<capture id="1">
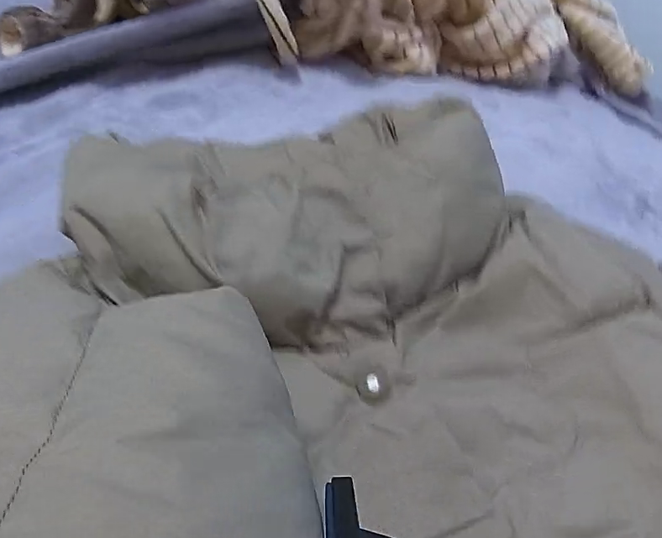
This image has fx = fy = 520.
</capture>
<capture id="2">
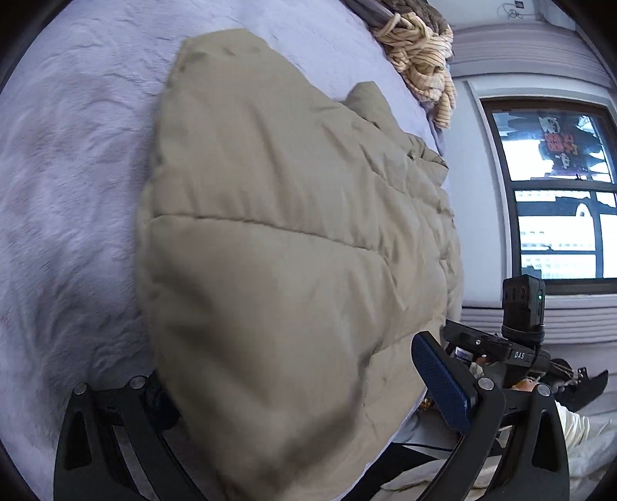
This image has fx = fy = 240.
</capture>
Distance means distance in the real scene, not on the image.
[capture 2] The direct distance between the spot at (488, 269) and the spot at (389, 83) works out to 1205 mm.
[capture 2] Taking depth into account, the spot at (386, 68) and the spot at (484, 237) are 1157 mm apart.
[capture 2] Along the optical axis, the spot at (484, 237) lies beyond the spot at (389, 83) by 735 mm.
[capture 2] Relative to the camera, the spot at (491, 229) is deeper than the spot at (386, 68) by 698 mm.
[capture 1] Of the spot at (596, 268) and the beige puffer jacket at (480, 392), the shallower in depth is the beige puffer jacket at (480, 392).
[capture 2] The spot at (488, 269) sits 1115 mm from the camera.
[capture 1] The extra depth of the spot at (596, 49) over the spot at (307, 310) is 392 mm.
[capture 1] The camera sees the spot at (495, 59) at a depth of 558 mm.
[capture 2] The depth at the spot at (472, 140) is 1115 mm.
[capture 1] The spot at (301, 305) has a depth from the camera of 217 mm.
